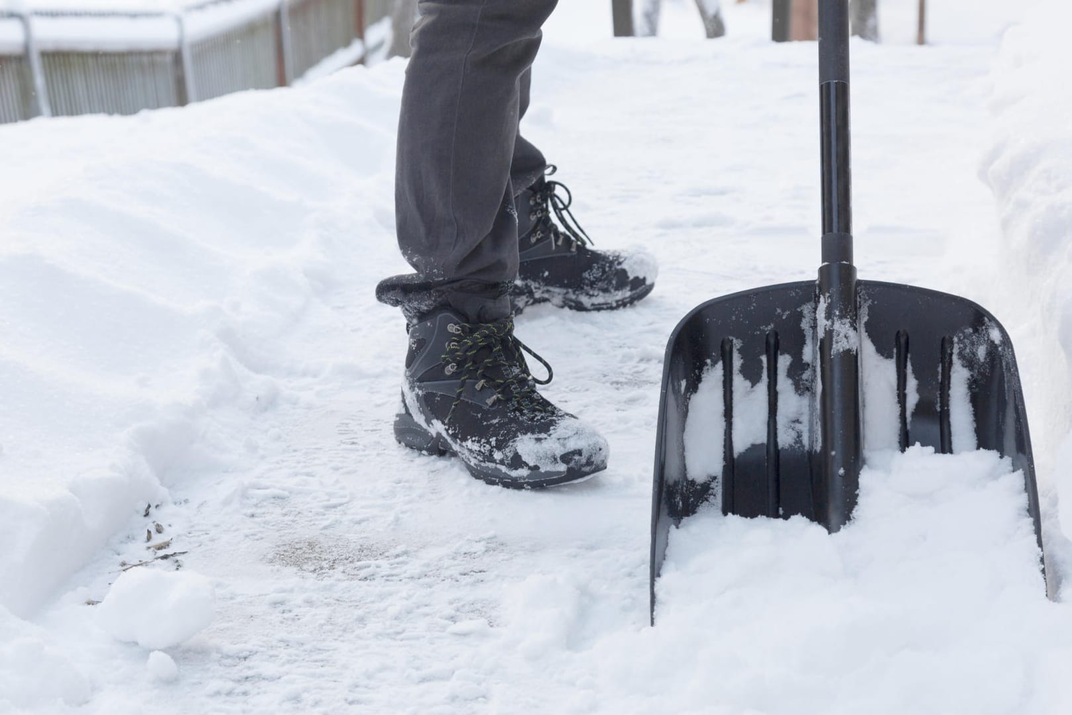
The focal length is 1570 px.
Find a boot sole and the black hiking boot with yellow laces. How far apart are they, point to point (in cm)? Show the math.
Boot sole: pixel (478, 470), depth ≈ 198.9 cm
Black hiking boot with yellow laces: pixel (489, 408), depth ≈ 202.6 cm
Offset in the image plane ≈ 7.8 cm
Depth offset = 202.6 − 198.9 = 3.7 cm
Distance = √(offset in the image plane² + depth offset²) = √(7.8² + 3.7²) = 8.6 cm
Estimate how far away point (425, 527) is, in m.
1.87
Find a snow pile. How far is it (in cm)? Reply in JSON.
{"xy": [157, 607], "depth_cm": 161.7}
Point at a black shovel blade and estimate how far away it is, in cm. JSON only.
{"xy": [775, 396], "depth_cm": 177.0}
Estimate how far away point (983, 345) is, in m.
1.71
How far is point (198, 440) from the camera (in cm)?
203.5
